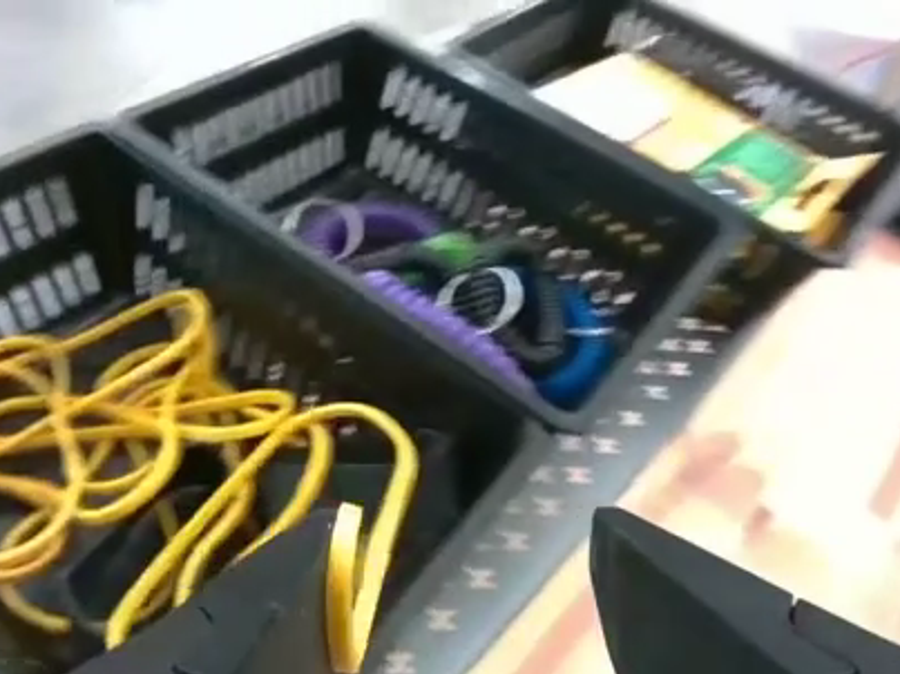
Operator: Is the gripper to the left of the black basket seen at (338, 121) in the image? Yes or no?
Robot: No
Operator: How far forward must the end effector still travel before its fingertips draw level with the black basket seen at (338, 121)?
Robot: 19.6 centimetres
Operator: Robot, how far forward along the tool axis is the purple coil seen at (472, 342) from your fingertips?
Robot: 7.4 centimetres
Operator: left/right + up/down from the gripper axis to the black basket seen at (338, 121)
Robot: Left: 3.6 centimetres / up: 6.4 centimetres
